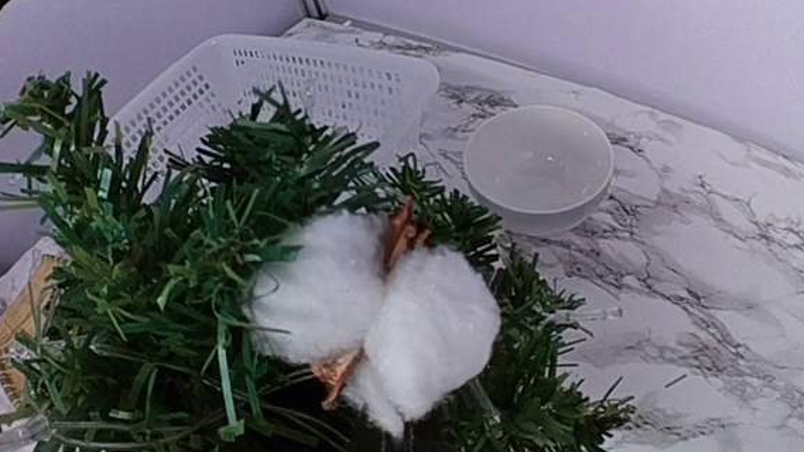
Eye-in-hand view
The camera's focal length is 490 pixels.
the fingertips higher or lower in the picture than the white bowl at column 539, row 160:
lower
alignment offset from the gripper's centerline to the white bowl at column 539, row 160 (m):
right 0.129, then down 0.085
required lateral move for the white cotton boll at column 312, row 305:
left
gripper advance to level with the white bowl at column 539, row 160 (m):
0.306
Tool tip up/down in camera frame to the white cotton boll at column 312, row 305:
up
